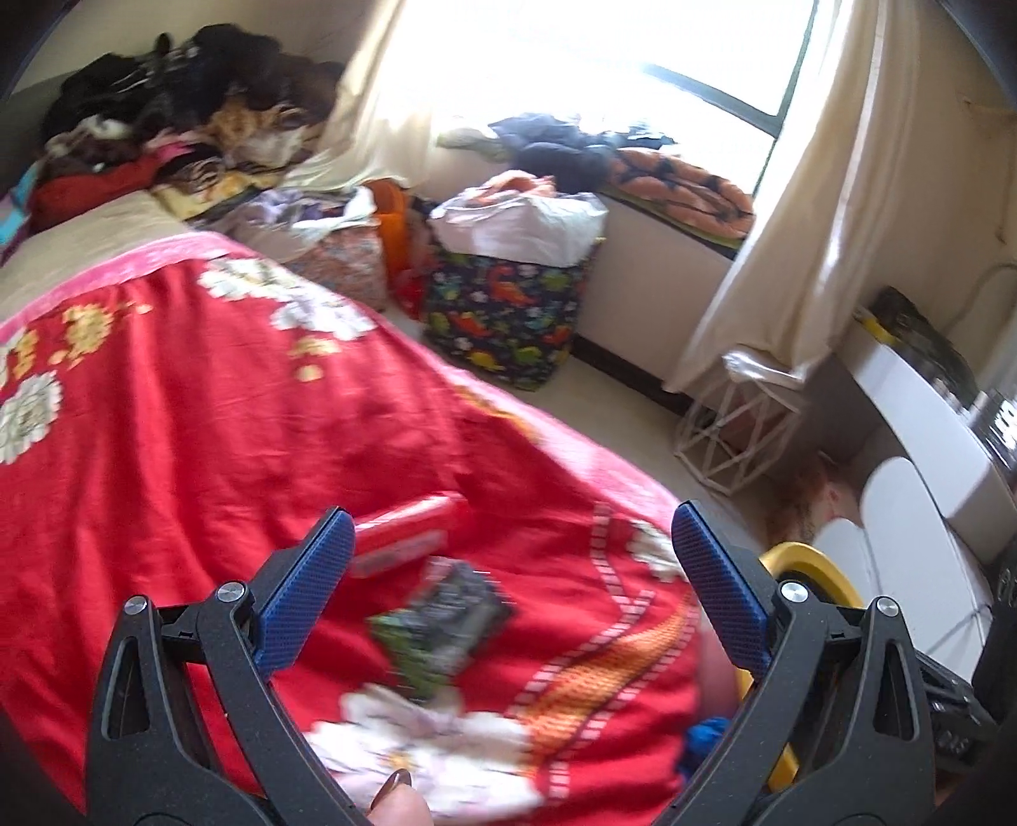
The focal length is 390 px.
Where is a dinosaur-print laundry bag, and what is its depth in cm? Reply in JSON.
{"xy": [503, 316], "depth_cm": 111.2}
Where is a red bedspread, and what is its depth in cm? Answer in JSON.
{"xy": [185, 414], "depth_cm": 21.4}
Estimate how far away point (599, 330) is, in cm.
147.1
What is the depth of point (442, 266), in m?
1.113
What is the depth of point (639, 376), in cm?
147.7
